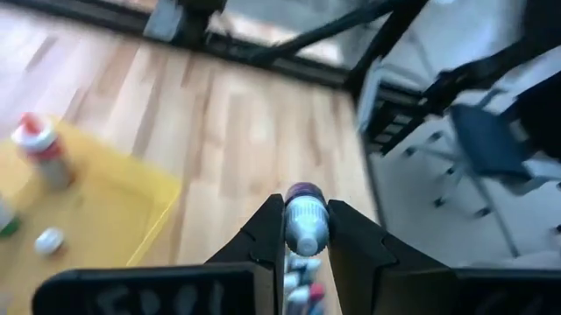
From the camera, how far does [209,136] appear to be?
18.44 inches

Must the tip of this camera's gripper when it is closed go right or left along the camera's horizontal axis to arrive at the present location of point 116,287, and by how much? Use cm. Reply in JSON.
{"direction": "left", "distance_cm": 3.1}

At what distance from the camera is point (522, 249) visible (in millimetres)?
1805

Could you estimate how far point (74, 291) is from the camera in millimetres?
35

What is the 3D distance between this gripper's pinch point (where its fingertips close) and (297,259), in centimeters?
30.6

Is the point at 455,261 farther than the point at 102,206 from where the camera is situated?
Yes

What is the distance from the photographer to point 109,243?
339mm

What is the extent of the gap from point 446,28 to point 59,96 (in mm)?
4078

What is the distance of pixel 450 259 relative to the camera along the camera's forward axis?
160.9cm

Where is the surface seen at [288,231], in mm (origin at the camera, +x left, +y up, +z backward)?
(-2, -23, -90)

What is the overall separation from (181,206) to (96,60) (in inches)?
11.82

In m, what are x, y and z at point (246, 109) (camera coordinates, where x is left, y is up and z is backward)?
(0.067, 0.094, -0.529)

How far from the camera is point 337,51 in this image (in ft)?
2.422

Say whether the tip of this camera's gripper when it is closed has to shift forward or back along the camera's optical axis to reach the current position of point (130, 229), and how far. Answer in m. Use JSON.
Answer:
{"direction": "forward", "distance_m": 0.245}

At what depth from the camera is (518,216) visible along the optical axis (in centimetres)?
197.2

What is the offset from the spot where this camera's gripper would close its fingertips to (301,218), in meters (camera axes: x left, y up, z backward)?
(0.004, 0.001, 0.019)

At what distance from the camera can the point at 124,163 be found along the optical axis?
0.344m

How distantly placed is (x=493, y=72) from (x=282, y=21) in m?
1.966

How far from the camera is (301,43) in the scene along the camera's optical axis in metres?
0.548

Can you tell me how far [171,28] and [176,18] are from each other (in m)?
0.020

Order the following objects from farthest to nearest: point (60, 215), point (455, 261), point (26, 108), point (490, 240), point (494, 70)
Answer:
point (490, 240)
point (455, 261)
point (494, 70)
point (26, 108)
point (60, 215)

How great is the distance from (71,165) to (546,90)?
2.127 meters

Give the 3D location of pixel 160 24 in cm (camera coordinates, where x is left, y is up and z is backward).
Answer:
(23.1, 25.6, -53.2)

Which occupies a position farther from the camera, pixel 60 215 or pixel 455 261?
pixel 455 261

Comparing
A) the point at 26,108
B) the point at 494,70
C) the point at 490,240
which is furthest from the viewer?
the point at 490,240

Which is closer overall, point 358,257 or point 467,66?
point 358,257

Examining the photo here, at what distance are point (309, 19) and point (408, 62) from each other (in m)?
1.011
